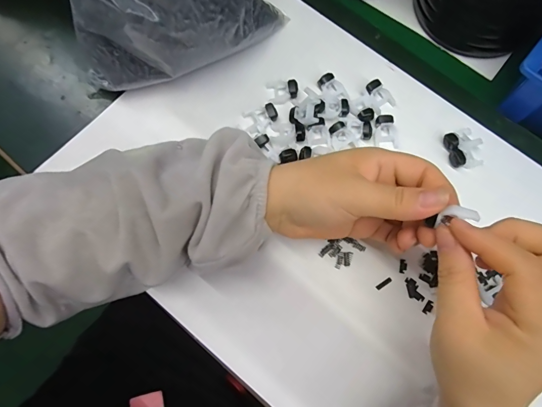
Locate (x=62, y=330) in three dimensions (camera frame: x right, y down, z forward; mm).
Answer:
(-219, 135, 385)

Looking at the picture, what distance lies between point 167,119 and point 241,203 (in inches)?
6.57

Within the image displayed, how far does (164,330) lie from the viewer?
0.437 metres

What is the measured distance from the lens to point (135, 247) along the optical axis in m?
0.233

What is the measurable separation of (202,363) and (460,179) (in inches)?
14.81

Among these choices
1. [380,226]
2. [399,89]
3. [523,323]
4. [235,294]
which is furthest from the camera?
[399,89]

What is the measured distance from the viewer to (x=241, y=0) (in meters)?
0.299

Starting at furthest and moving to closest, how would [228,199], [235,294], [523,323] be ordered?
[235,294] > [228,199] > [523,323]

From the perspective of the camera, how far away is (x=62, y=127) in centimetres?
33.2

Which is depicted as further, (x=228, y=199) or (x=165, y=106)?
(x=165, y=106)

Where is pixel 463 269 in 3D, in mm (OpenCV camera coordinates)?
(109, 37, 183)

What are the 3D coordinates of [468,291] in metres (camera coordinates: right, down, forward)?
(0.110, 0.049, 0.180)

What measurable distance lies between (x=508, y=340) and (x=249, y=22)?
30.8 centimetres

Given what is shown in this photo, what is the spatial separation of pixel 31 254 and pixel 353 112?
0.888ft

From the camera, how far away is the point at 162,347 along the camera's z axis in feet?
1.427

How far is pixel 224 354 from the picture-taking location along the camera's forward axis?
10.89 inches

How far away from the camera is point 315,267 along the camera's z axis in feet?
0.933

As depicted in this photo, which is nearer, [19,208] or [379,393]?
[19,208]

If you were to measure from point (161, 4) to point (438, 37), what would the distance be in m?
0.280

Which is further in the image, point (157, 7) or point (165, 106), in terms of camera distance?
point (165, 106)

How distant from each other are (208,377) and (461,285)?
1.207 feet

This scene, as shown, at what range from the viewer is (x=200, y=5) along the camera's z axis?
27.6 centimetres

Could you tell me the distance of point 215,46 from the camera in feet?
0.984
